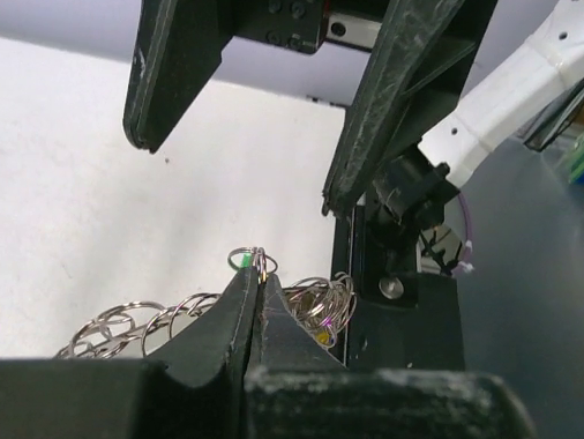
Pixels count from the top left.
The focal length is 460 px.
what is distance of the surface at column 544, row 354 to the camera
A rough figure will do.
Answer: 0.54 meters
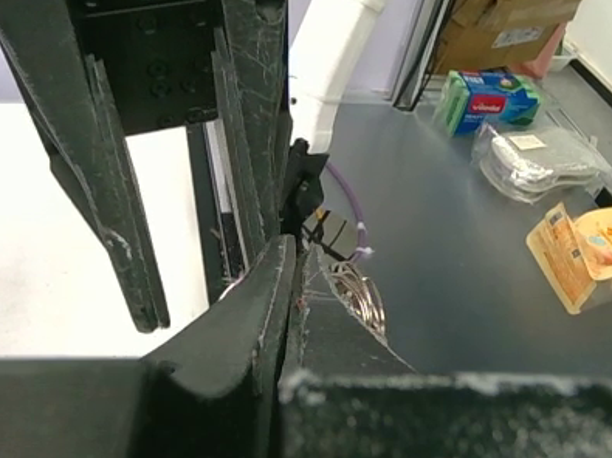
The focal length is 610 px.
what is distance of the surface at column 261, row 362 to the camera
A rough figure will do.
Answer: 0.08 meters
